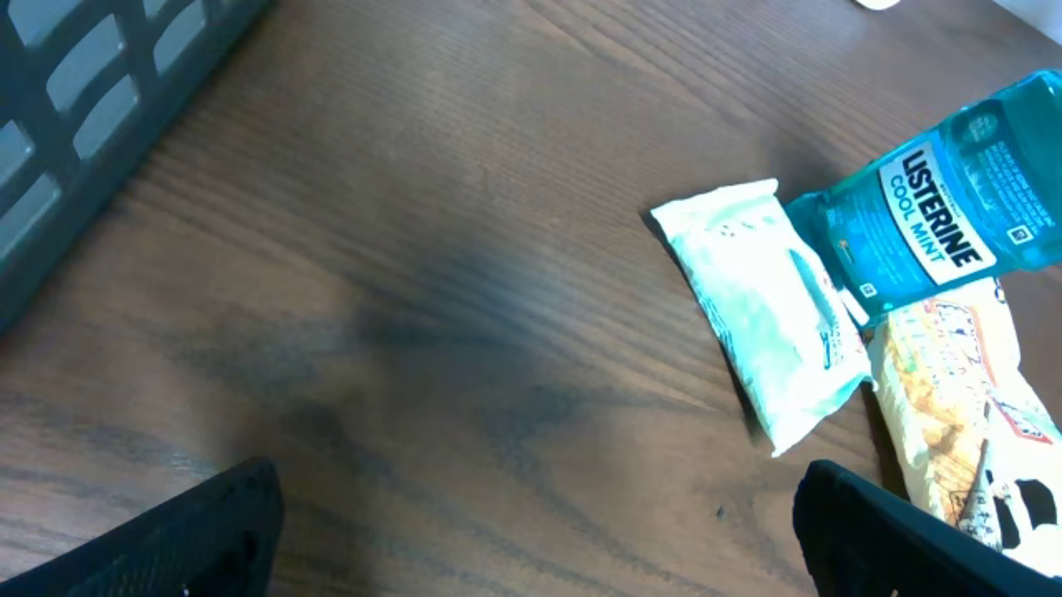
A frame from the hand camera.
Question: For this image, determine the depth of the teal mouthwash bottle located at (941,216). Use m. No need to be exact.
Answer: Around 0.22 metres.

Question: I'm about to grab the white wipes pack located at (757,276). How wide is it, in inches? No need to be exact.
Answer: Around 2 inches.

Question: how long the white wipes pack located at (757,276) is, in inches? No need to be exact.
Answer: Around 5 inches.

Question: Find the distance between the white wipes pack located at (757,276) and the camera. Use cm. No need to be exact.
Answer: Around 24 centimetres.

